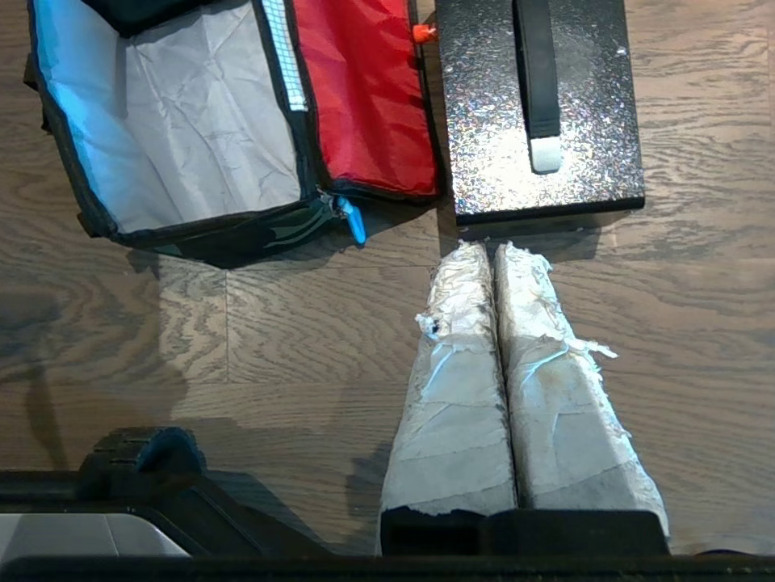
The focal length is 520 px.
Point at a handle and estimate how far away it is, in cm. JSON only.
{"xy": [534, 43], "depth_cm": 40.6}
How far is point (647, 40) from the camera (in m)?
0.560
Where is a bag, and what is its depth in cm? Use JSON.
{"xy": [236, 107], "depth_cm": 57.6}
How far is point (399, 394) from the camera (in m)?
0.570
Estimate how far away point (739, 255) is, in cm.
55.0
